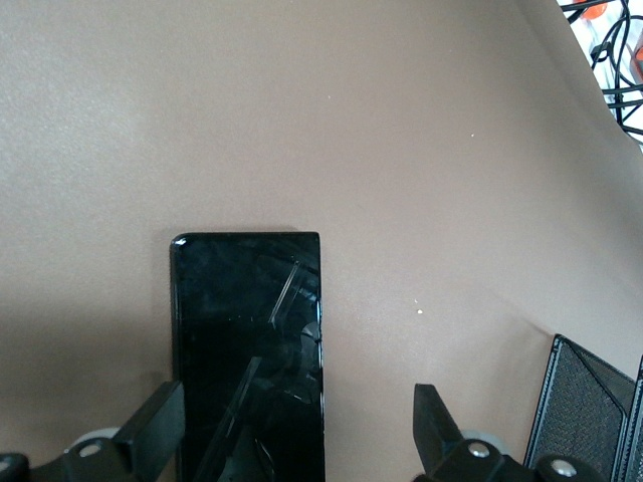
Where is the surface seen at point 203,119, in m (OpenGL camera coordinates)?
(-0.055, 0.057, -0.176)

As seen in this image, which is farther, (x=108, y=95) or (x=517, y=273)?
(x=517, y=273)

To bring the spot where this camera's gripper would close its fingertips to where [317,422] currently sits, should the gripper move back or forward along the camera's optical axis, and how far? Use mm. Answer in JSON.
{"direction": "forward", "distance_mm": 36}

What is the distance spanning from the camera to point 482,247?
0.288m

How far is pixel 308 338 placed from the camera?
0.197 metres

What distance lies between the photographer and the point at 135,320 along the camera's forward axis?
0.164m

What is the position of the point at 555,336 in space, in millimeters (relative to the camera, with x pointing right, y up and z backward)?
(208, -83, -348)

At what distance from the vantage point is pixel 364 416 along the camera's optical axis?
0.233 metres

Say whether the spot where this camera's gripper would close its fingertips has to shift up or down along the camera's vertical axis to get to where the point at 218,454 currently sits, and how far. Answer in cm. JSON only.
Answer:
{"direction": "down", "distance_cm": 3.2}

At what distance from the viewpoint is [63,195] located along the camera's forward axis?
149 millimetres

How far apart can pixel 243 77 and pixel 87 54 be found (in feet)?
0.211

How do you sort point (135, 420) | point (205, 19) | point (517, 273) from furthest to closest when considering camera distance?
1. point (517, 273)
2. point (205, 19)
3. point (135, 420)

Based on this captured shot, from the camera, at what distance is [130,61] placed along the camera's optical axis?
160 millimetres

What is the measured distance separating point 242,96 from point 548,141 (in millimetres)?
273

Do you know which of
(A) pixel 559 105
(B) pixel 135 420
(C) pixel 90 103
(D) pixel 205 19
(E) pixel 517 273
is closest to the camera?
(B) pixel 135 420

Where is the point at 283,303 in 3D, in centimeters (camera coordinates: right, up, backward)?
(-2.0, -2.8, -18.9)

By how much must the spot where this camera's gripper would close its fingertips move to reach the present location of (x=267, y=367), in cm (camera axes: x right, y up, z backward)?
(-1.7, 0.4, -2.1)

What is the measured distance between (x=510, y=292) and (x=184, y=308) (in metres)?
0.254

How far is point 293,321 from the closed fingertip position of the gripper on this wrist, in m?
0.038

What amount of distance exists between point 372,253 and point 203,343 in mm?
109

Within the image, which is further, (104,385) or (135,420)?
(104,385)

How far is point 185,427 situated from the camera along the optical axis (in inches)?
6.09

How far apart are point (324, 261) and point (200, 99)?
101 millimetres

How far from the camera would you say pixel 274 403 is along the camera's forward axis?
188 millimetres

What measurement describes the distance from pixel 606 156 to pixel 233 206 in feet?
1.292

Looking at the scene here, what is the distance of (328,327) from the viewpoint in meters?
0.217

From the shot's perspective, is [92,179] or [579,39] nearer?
[92,179]
